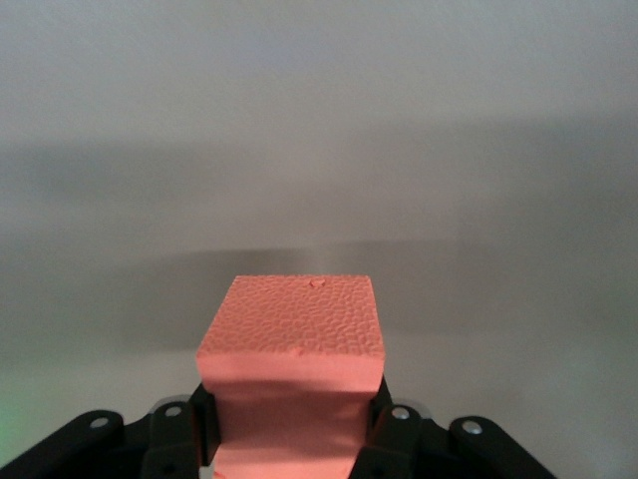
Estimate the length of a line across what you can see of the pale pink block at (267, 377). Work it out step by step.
Real size ≈ 5.7 cm
Edge pixels: (201, 377), (381, 377)
Size in pixels = 381 − 201 = 180 px
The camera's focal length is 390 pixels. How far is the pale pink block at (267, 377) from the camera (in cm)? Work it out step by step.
Distance from the camera = focal length × real size ÷ size in pixels = 390 × 5.7 ÷ 180 = 12.3 cm
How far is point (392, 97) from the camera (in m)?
0.208
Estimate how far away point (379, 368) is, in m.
0.122
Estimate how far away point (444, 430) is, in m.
0.115
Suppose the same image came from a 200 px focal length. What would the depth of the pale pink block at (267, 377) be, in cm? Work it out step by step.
Distance from the camera = focal length × real size ÷ size in pixels = 200 × 5.7 ÷ 180 = 6.3 cm
